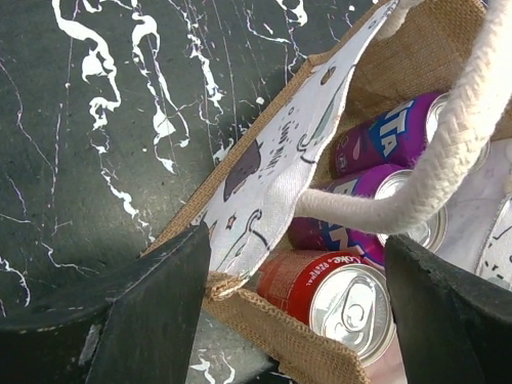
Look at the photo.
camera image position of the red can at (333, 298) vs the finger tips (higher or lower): lower
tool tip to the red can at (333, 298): 69 millimetres
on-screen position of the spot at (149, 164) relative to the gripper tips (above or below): above
